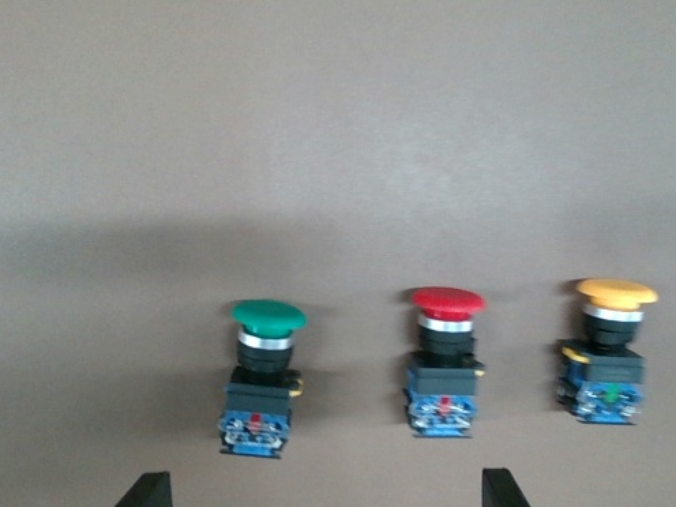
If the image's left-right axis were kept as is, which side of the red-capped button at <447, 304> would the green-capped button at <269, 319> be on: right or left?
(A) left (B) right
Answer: (A) left
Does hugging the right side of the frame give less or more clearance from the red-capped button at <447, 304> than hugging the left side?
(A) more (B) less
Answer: (B) less
